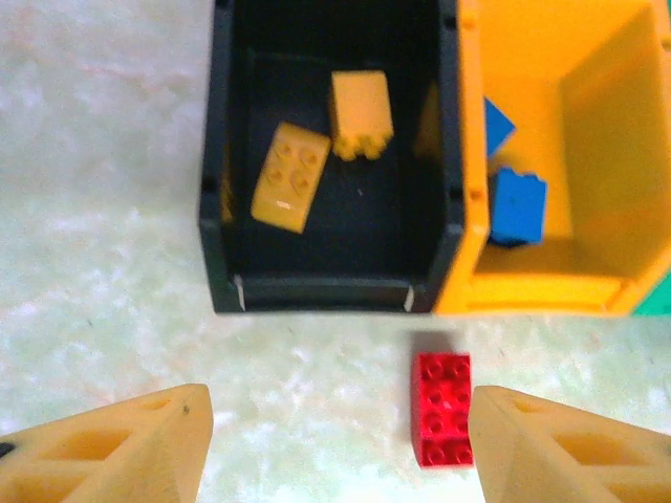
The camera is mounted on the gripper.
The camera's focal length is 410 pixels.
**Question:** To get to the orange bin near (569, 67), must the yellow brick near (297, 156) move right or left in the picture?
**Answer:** Right.

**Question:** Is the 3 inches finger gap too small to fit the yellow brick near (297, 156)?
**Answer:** No.

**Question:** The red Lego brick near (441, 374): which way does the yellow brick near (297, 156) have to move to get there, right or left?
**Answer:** Right.

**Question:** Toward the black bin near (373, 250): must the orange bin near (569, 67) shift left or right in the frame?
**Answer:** Left.

